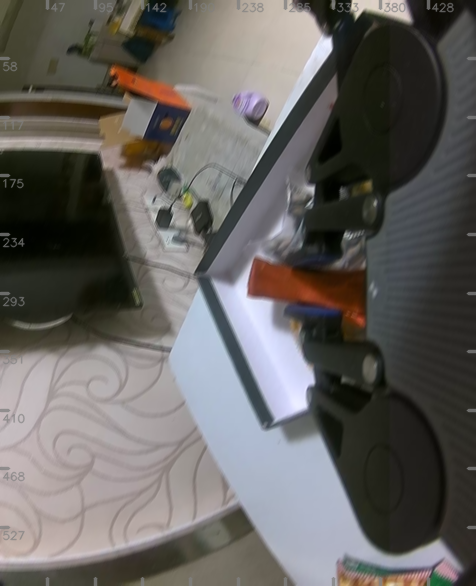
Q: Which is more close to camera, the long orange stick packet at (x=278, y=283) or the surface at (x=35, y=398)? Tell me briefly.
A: the long orange stick packet at (x=278, y=283)
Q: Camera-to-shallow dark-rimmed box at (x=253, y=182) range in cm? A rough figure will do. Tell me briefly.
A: About 20 cm from the camera.
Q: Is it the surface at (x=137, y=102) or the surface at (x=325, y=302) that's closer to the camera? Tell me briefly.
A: The surface at (x=325, y=302), it seems.
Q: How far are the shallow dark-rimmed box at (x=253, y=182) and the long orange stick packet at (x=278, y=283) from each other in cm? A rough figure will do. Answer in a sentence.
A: I get 11 cm.
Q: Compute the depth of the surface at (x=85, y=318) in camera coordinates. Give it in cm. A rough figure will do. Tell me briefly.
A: Roughly 53 cm from the viewpoint.
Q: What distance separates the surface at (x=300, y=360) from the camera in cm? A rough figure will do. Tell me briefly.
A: Somewhere near 22 cm.
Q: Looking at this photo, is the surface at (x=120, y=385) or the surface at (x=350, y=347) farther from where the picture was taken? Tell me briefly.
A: The surface at (x=120, y=385), by depth.
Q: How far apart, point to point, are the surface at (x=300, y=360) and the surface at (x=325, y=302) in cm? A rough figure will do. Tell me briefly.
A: Straight line: 11 cm.
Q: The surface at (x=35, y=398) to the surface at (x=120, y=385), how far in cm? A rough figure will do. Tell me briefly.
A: approx 17 cm
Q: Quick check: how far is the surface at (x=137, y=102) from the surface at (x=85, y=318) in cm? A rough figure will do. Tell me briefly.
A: 91 cm
